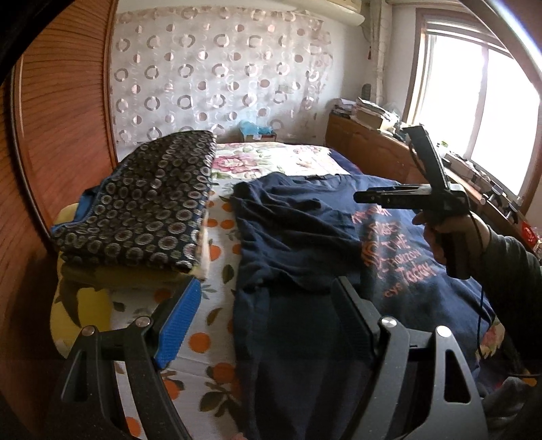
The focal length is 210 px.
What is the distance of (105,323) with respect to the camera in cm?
15.0

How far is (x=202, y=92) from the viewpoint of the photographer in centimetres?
154.4

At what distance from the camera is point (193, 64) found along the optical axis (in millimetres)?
1336

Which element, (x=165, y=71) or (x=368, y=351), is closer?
(x=368, y=351)

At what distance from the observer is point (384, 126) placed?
148.3 cm

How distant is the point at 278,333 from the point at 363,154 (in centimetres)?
195.0

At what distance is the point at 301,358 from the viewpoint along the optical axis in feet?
0.498

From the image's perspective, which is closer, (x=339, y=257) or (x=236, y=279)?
(x=236, y=279)

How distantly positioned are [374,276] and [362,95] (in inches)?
98.44

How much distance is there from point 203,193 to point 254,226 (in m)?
0.081

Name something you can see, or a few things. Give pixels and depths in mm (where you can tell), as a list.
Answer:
- bright window (480, 108)
- bed (203, 342): 156 mm
- circle-patterned curtain (216, 78): 1493 mm
- wooden cabinet (369, 152): 1650 mm

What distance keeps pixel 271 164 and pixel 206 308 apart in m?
1.047

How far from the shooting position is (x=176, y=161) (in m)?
0.268

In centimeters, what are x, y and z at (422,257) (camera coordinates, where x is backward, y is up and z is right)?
(-27.8, -4.7, 26.3)

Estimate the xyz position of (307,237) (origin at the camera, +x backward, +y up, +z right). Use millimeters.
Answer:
(-269, -11, 54)

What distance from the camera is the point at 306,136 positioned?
6.906 ft

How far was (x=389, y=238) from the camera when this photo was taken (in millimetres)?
305

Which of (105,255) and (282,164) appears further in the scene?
(282,164)
